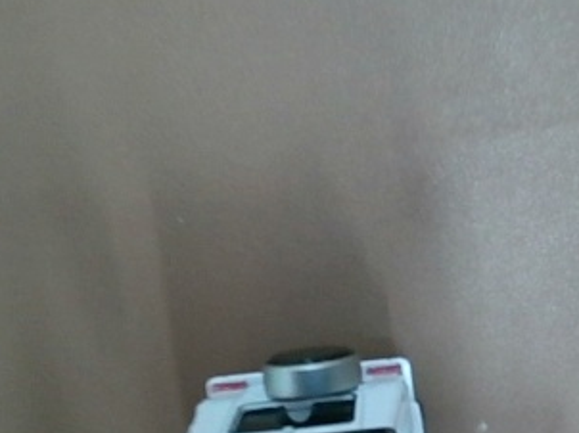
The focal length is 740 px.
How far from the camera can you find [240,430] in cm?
14.2

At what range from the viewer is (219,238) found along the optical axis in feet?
0.640

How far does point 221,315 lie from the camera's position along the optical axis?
0.195m

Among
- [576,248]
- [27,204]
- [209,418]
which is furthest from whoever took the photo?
[27,204]

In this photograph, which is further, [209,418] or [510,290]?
[510,290]

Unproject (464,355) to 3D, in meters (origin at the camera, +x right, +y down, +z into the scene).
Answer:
(0.045, 0.036, 0.186)

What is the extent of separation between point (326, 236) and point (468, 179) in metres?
0.039

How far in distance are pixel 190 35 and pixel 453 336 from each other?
100mm

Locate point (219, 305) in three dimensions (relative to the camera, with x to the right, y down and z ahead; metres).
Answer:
(-0.017, 0.023, 0.195)

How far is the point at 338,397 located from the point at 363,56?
0.285 ft

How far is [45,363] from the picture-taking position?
20.1 cm

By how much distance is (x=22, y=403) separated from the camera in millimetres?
202

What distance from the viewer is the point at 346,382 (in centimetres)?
15.2

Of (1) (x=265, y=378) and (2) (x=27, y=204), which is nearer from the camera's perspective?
(1) (x=265, y=378)

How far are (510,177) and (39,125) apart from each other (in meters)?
0.119

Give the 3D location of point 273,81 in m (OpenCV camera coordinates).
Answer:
(-0.003, -0.033, 0.193)

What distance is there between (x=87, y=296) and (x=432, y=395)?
0.303 ft

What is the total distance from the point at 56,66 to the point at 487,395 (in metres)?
0.137

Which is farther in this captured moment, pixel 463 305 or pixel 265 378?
pixel 463 305

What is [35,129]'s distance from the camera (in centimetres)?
20.2

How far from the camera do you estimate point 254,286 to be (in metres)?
0.194

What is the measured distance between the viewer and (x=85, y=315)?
0.655ft

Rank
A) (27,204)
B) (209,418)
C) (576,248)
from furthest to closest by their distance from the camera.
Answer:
(27,204)
(576,248)
(209,418)
